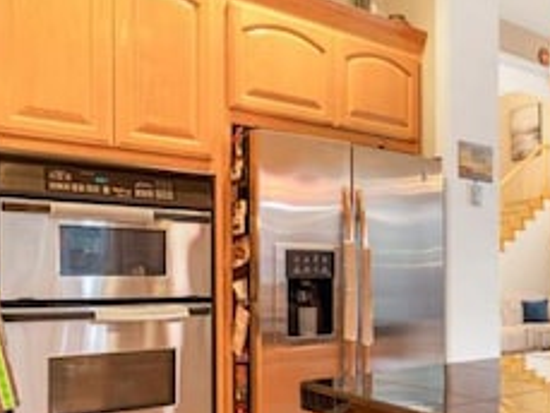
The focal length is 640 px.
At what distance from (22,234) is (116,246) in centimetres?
27

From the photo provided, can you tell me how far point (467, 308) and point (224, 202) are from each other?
1.17 meters

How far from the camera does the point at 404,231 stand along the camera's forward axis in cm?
270

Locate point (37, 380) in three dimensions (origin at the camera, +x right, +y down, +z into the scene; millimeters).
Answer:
(-685, 550, 2247)

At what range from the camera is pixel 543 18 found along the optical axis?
4.08 m

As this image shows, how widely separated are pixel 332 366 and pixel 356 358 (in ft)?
0.32

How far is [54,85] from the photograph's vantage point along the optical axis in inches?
94.1

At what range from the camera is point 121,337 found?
7.70 ft

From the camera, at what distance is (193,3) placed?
263 cm

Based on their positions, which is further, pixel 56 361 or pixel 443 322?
pixel 443 322

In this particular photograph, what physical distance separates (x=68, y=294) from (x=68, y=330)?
0.37ft

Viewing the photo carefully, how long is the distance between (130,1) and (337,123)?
2.87 feet

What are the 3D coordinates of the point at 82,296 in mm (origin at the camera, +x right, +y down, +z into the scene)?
(-570, 302, 2321)

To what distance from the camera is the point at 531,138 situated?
8075mm

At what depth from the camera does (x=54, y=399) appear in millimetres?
2273

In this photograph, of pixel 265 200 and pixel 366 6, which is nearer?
pixel 265 200

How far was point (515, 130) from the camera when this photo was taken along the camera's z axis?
8378mm

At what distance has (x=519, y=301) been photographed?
7450mm

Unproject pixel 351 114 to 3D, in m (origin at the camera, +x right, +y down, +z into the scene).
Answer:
(0.36, -0.40, 2.89)

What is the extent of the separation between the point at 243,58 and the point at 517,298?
6.09m
